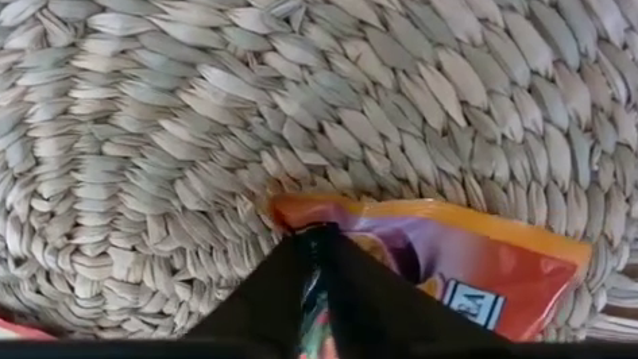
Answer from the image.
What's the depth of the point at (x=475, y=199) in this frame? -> Around 9.2 cm.
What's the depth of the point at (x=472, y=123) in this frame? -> Around 8.5 cm.
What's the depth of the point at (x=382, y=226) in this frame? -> Around 9.3 cm.
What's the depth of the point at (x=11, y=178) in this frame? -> Around 9.4 cm.
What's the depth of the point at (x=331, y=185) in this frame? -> Around 9.2 cm.
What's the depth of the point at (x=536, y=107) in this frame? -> Around 8.3 cm.
